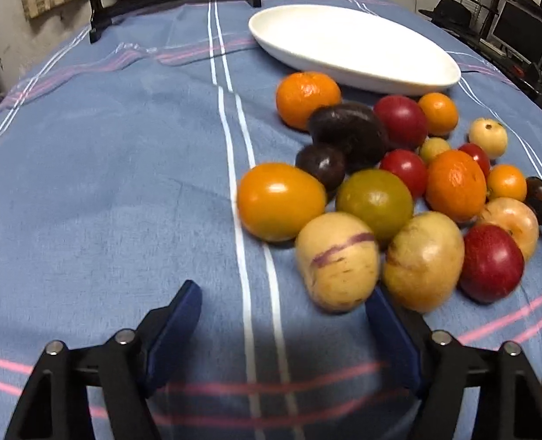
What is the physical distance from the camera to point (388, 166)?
0.453 feet

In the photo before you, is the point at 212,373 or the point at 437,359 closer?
the point at 437,359

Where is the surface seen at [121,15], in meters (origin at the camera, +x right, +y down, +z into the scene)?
(-0.333, -0.437, 0.387)

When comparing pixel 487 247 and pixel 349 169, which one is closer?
pixel 487 247

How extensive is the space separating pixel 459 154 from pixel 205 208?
0.502ft

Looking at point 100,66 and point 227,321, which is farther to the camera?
point 100,66

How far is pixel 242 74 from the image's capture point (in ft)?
0.766

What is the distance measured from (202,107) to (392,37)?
1.026 feet

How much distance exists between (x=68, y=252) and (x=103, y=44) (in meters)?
0.411

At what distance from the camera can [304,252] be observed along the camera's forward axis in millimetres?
106

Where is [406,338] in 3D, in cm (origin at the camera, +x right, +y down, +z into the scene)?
(4.3, 3.8, 7.2)

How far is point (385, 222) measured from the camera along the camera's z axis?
11.3cm

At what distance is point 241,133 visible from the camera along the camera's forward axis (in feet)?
0.569

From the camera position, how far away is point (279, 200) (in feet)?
0.372

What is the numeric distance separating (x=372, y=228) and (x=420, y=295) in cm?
3.8

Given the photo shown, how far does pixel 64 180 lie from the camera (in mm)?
154

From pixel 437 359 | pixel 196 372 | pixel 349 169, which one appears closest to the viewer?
pixel 437 359

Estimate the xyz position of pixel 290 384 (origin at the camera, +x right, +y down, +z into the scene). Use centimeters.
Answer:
(0.7, 6.4, 9.0)

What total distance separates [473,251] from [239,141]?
0.500 ft

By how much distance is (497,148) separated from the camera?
0.524 ft

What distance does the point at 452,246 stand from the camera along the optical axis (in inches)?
3.70

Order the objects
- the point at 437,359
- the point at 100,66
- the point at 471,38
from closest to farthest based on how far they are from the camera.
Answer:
the point at 437,359 → the point at 100,66 → the point at 471,38

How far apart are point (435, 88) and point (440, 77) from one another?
7.9cm
